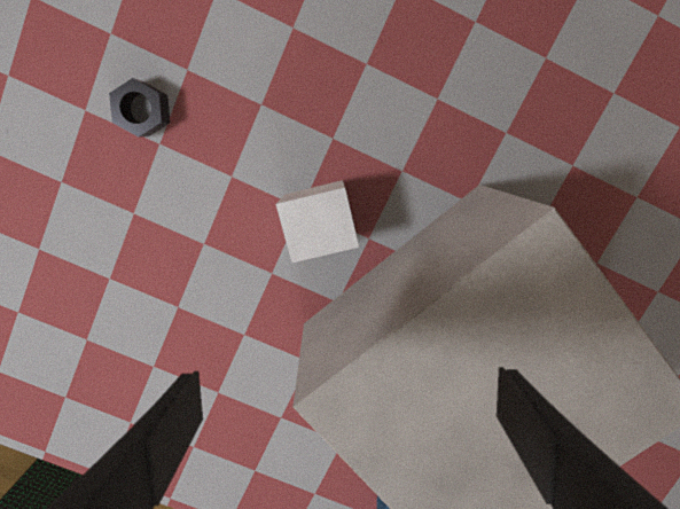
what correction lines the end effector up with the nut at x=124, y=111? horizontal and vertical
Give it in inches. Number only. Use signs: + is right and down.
(-4.6, -3.5)
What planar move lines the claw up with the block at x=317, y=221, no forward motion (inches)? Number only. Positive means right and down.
(-0.6, -1.4)
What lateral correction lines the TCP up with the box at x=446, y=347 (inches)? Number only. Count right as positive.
1.6
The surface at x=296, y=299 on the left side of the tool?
yes
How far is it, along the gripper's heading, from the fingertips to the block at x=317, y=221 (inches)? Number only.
3.8
